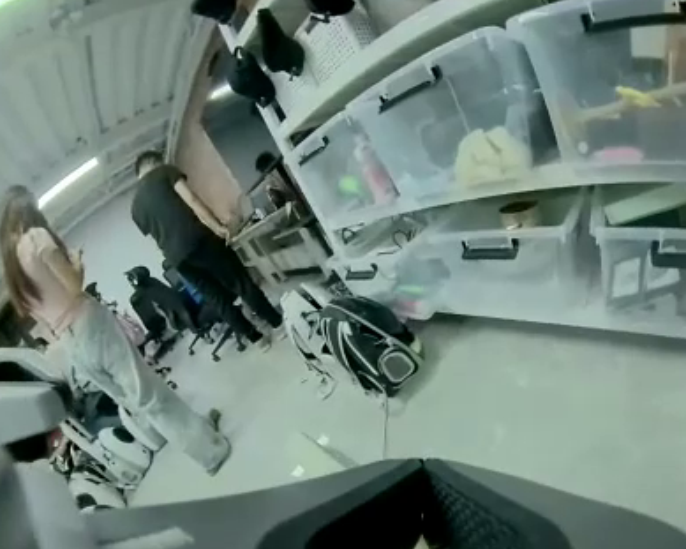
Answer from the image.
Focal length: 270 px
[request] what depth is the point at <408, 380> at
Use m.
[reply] 0.969 meters.
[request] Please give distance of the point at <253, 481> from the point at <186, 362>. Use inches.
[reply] 102.3 inches.
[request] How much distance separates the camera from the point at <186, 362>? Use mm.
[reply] 3101 millimeters.
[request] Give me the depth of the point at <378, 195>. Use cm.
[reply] 87.0 centimeters.
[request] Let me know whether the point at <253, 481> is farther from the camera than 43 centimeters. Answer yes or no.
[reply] Yes.
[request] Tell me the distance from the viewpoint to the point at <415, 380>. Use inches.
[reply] 37.3 inches.
